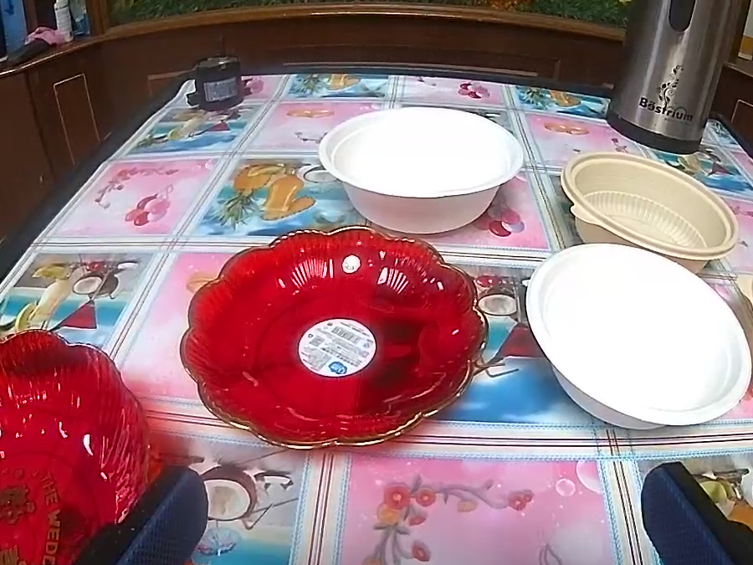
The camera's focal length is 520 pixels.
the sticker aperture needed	4.5 centimetres
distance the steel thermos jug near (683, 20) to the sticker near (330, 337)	45.9 centimetres
